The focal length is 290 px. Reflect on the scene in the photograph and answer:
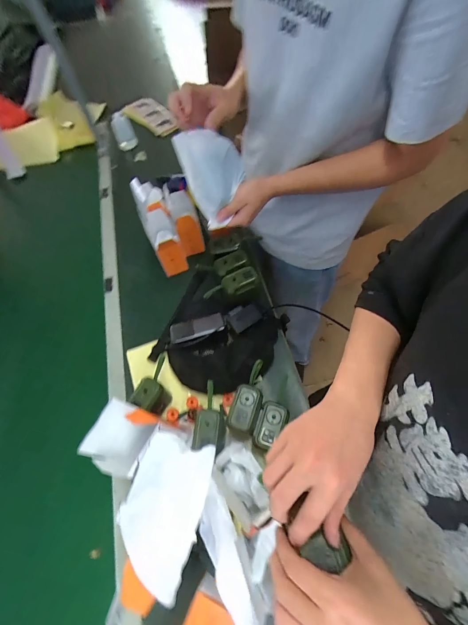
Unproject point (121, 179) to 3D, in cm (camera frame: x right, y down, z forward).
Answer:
(-43.0, -50.6, 109.9)

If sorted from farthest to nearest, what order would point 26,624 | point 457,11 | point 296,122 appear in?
point 26,624 > point 296,122 > point 457,11

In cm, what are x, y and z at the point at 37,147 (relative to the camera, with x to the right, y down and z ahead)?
(-72.9, -61.1, 107.0)

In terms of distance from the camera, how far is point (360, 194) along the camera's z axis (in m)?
0.552

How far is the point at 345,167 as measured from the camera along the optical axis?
0.515m

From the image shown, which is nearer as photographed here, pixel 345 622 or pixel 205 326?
pixel 345 622

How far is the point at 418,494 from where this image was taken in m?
0.242

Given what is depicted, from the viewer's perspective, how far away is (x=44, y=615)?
0.630m

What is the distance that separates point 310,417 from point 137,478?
0.338 metres

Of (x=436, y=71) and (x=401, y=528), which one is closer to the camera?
(x=401, y=528)

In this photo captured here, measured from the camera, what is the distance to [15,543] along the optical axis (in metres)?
0.658

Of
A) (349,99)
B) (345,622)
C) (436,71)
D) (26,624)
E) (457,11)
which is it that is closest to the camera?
(345,622)

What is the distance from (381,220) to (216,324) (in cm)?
106.9

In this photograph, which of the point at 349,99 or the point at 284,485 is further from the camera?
the point at 349,99

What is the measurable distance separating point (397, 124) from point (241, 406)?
516 millimetres

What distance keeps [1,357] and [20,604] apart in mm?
587

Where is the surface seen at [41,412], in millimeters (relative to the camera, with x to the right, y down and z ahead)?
(-552, 287, 829)

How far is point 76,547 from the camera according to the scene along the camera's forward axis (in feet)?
2.306

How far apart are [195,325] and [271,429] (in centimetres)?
28.6

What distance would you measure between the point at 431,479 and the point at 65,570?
2.797 ft

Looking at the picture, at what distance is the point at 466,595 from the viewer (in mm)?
214

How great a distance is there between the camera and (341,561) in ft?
0.846

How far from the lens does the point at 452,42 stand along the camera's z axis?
342 mm
